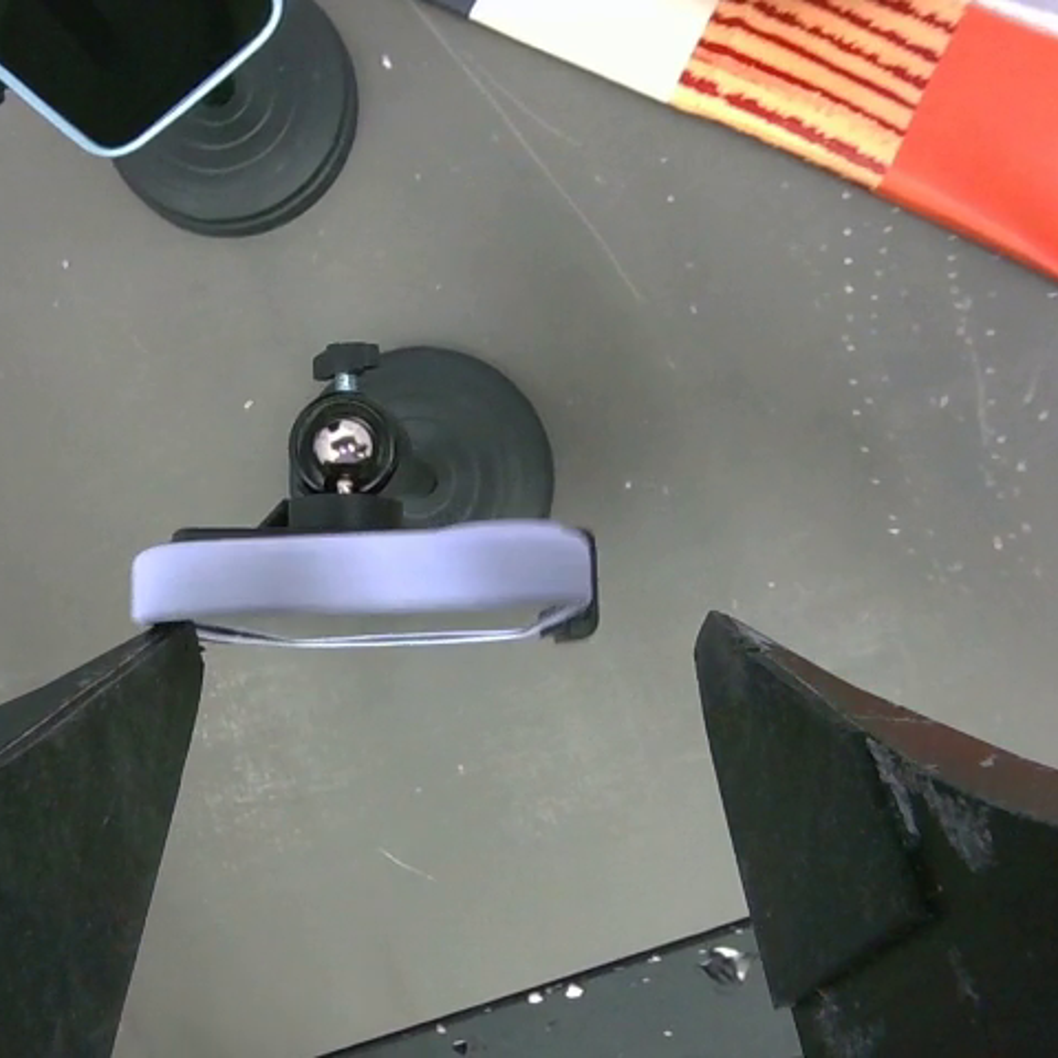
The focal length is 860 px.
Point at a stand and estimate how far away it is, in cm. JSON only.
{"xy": [254, 155], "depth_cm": 36.2}
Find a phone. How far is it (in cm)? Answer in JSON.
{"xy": [111, 71], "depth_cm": 24.0}
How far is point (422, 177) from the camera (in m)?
0.37
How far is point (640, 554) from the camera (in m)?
0.37
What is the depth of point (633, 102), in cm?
36.3
